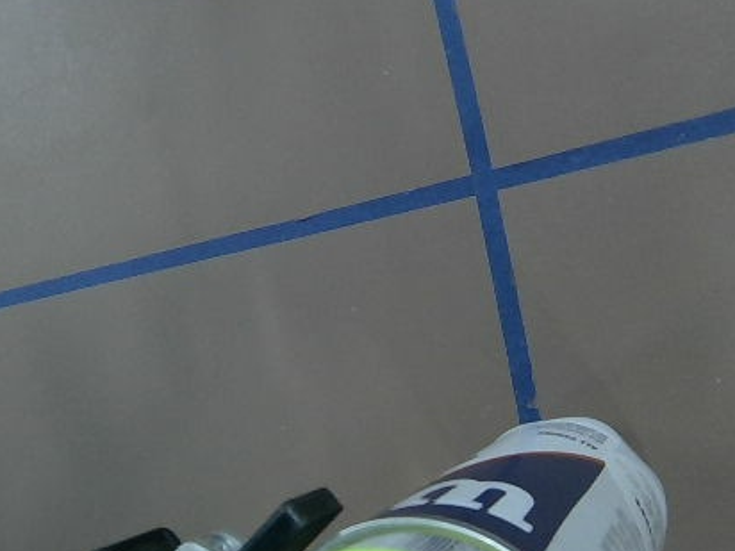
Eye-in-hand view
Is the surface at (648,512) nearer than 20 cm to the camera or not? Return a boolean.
False

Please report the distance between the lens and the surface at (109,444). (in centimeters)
Approximately 46.9 cm

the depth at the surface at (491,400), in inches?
Approximately 15.1 in

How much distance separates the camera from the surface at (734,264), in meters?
Approximately 0.347 m

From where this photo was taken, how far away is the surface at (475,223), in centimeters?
Approximately 38.8 cm

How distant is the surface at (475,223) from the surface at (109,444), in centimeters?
Approximately 24.8 cm

